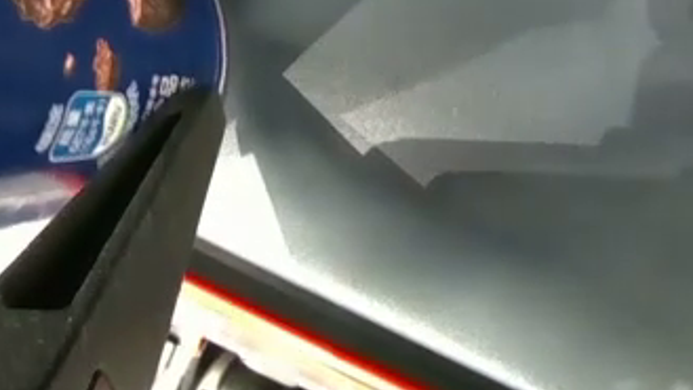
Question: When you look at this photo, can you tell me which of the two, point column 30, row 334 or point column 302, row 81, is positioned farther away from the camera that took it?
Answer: point column 302, row 81

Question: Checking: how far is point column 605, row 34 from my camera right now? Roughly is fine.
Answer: roughly 5in

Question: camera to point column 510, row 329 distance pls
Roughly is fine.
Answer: roughly 5in

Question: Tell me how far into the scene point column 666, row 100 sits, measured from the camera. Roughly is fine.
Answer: roughly 5in

